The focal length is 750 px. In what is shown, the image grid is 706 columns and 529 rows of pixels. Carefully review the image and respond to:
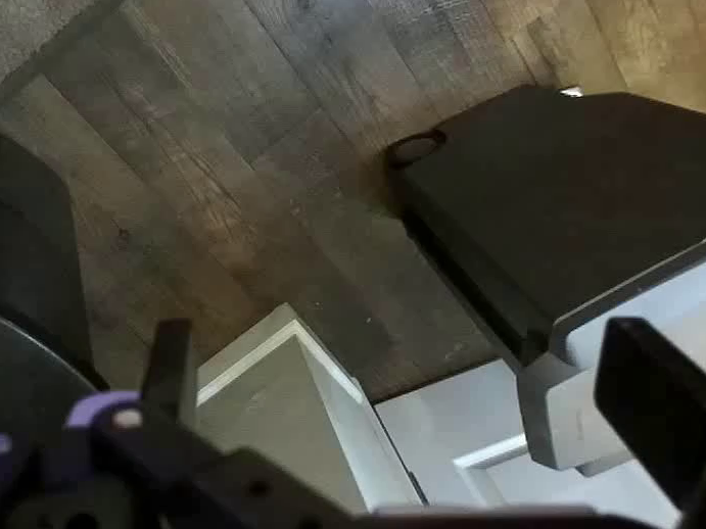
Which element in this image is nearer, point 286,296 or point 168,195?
point 168,195

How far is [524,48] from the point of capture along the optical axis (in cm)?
128.7

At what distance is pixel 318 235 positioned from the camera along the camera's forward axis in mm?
1325

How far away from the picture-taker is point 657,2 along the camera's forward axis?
132.2 centimetres

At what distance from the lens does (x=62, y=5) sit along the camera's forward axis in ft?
3.407

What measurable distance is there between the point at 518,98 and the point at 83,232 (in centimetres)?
74.9

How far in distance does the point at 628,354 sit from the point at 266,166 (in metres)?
1.116

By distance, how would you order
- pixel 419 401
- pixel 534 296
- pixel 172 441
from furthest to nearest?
pixel 419 401, pixel 534 296, pixel 172 441

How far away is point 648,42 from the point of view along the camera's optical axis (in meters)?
1.351

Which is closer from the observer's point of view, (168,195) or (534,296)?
(534,296)

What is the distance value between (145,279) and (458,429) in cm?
63.3

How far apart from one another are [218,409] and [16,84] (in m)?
0.635

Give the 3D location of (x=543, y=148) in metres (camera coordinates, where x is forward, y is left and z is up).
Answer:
(1.123, -0.269, 0.166)

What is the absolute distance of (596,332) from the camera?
32.24 inches

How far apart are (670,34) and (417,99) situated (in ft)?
1.485

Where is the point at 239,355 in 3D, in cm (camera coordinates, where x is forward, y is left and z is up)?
(135.6, 20.9, -16.8)

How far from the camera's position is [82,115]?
1113 millimetres

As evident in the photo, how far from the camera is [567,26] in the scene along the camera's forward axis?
1291 millimetres

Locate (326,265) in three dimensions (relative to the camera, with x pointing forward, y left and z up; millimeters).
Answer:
(1358, 50, -1)

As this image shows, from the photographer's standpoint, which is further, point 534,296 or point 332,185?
point 332,185

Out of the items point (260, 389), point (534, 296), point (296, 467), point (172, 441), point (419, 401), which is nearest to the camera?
point (172, 441)

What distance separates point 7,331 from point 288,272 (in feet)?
2.440

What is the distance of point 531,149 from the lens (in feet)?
3.709
